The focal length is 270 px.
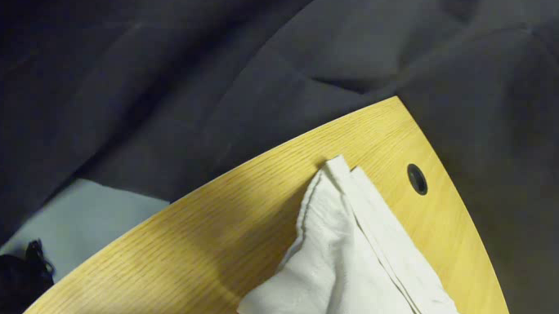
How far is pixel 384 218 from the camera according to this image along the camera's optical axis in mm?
250

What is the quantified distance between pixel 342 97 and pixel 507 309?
30.60 inches

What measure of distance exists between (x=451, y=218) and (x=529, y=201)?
188mm

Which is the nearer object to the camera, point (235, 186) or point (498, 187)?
point (235, 186)

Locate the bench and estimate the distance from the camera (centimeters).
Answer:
(151, 294), 12.0 centimeters

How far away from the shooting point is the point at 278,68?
38.1cm

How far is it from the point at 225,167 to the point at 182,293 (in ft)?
1.252

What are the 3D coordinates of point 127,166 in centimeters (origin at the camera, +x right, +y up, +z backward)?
(-41.4, -0.6, -62.4)

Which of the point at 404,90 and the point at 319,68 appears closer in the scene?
the point at 319,68

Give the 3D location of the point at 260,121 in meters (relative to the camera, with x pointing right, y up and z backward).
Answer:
(-0.034, 0.068, -0.440)

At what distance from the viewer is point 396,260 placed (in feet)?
0.753

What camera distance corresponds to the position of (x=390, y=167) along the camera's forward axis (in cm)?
32.4

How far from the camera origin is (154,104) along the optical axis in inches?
18.75

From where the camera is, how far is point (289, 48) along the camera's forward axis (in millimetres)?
357

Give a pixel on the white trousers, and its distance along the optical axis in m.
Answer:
(364, 269), 0.200 m

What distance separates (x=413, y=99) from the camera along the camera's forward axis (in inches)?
17.27

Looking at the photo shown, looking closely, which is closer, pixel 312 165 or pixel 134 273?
pixel 134 273

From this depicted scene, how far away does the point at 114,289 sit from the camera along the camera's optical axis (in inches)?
4.34

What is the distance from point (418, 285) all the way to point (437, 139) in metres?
0.331

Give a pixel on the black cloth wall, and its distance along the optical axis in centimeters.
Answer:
(298, 17), 32.5 centimeters
